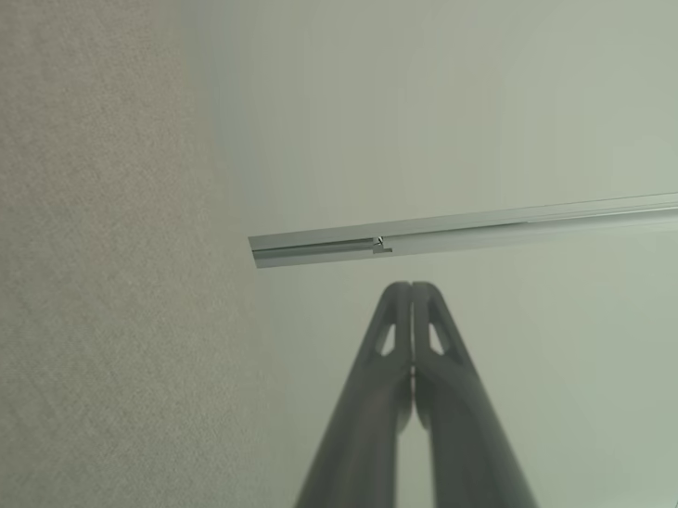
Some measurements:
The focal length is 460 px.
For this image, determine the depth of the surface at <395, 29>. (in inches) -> About 20 inches.
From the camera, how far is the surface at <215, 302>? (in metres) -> About 0.35 metres.
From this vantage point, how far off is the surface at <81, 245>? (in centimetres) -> About 22 centimetres.
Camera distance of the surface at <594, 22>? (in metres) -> About 0.43 metres.
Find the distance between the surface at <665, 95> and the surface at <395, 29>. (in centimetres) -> About 32 centimetres.
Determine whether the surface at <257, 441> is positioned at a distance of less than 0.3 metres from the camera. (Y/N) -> N.
